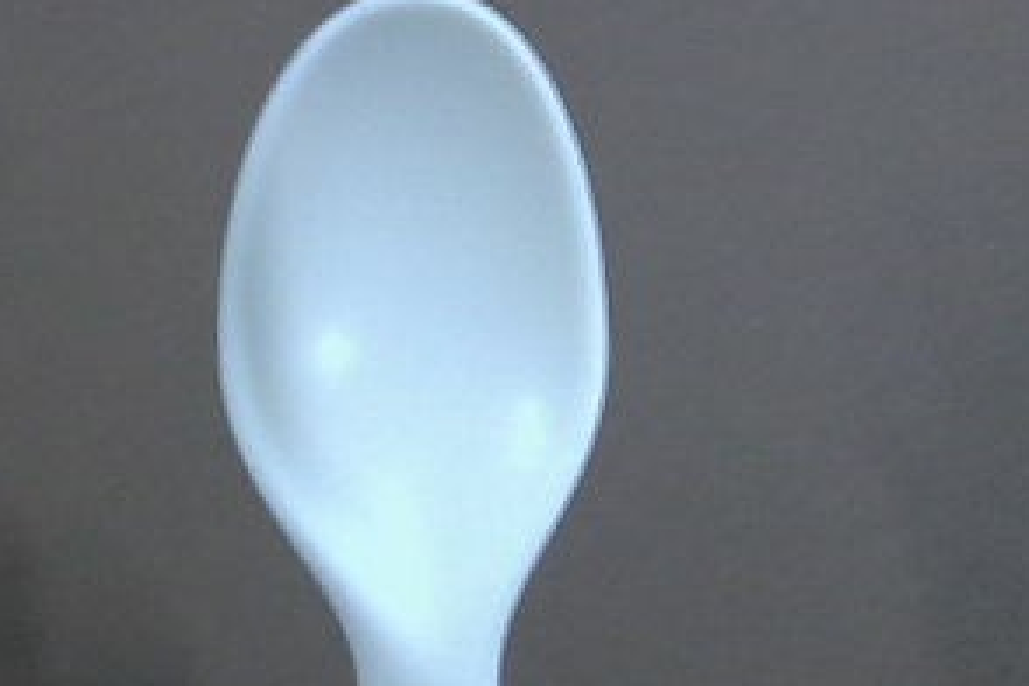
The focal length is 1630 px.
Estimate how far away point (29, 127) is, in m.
0.235
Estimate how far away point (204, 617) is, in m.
0.236
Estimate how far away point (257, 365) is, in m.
0.150
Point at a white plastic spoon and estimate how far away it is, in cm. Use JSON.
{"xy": [411, 260], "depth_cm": 15.2}
